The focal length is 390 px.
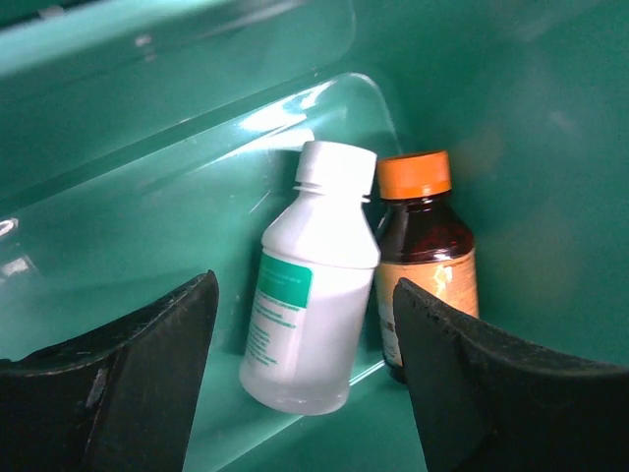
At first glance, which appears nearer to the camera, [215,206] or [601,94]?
[601,94]

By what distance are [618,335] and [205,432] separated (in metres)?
0.165

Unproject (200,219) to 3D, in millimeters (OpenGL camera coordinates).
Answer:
(-44, 8, -159)

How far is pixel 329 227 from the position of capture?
137mm

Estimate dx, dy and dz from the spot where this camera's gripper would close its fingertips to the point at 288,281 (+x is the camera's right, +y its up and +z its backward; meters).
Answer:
(-0.005, 0.004, 0.012)

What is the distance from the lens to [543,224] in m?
0.130

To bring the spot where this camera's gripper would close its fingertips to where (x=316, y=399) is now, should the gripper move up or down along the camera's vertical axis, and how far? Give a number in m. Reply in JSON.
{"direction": "down", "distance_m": 0.041}

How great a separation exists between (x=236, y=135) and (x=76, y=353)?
0.347 feet

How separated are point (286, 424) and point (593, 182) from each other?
16.2 centimetres

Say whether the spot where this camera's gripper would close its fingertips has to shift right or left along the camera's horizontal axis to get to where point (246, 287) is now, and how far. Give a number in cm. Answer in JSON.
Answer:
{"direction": "left", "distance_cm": 2.5}

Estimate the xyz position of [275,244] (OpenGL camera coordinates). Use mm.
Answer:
(-11, -2, -140)

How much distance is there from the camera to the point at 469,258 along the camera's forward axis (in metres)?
0.155

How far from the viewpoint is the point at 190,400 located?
0.120 m

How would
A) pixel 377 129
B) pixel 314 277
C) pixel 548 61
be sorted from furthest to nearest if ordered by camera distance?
pixel 377 129 > pixel 314 277 > pixel 548 61

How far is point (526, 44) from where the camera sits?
108 mm

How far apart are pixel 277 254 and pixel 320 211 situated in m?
0.022

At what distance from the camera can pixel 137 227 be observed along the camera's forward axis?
151mm

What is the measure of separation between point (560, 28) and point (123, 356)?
131 millimetres

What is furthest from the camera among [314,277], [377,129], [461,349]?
[377,129]

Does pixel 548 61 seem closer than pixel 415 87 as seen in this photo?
Yes

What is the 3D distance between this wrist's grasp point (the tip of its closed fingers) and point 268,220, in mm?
36

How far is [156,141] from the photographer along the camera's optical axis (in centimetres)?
14.6

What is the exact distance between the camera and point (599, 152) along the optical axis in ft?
0.342

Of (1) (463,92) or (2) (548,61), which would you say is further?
(1) (463,92)

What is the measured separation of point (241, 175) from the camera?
0.162 meters

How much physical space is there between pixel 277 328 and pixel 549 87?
11.5 cm

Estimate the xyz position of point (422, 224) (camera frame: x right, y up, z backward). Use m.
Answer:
(0.046, 0.006, -0.153)
